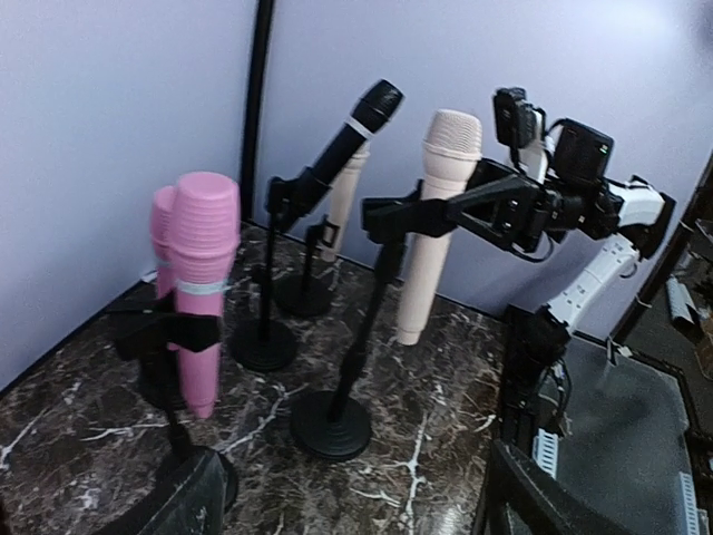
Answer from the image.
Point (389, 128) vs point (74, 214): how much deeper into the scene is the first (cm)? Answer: 26.1 cm
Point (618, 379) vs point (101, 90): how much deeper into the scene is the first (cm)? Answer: 22.5 cm
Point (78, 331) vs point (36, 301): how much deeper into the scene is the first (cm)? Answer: 9.8 cm
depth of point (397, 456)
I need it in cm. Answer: 50.7 cm
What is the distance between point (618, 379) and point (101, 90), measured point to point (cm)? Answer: 115.7 cm
